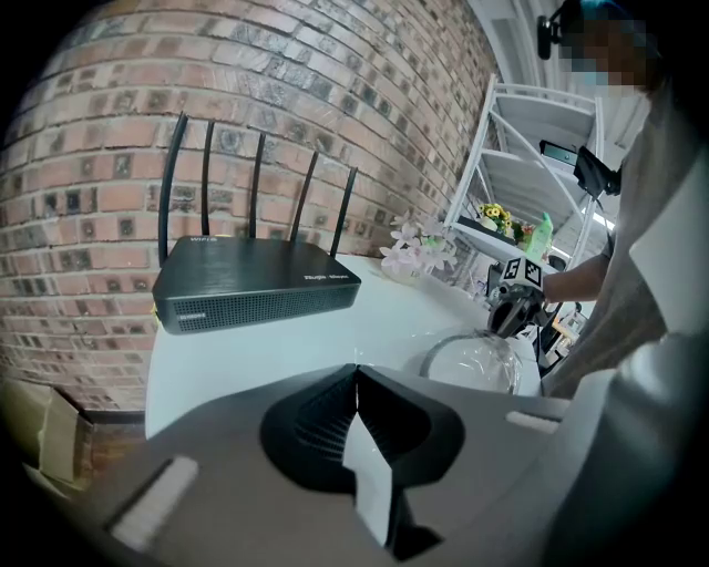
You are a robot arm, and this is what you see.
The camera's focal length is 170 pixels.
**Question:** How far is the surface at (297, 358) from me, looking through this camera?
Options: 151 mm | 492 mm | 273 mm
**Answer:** 151 mm

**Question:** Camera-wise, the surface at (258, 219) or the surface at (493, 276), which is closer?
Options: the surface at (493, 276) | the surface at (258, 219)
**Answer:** the surface at (258, 219)

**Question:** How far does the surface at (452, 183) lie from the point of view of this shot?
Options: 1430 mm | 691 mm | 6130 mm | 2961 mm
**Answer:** 691 mm

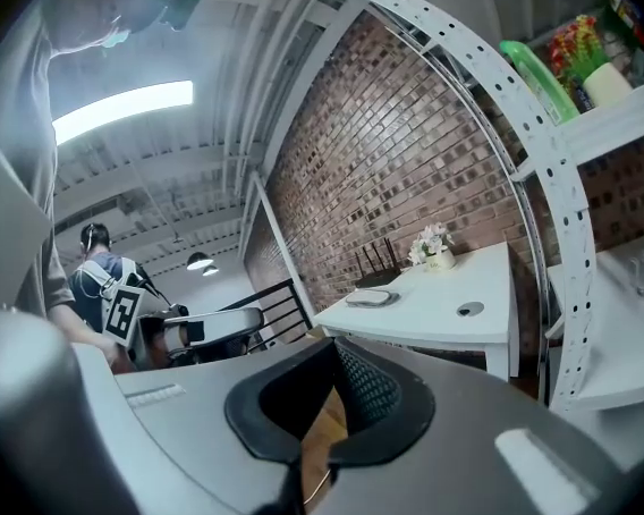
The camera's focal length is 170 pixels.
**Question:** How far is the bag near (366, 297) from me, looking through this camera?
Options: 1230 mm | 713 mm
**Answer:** 713 mm

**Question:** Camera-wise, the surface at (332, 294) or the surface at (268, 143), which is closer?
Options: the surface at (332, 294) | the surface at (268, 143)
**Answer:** the surface at (332, 294)

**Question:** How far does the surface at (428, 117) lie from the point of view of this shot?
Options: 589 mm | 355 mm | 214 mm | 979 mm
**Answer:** 589 mm

